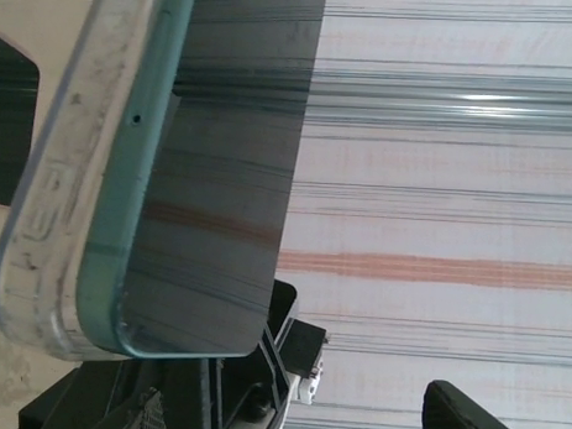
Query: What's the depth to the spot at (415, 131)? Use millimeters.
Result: About 734 mm.
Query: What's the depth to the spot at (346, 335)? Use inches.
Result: 26.0 in, roughly.
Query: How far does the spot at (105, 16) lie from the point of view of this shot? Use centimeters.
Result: Estimated at 8.1 cm.
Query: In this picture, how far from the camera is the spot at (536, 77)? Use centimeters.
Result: 67.8 cm or so.
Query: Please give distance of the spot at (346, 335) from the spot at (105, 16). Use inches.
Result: roughly 24.6 in
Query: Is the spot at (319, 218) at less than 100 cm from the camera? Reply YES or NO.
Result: YES.
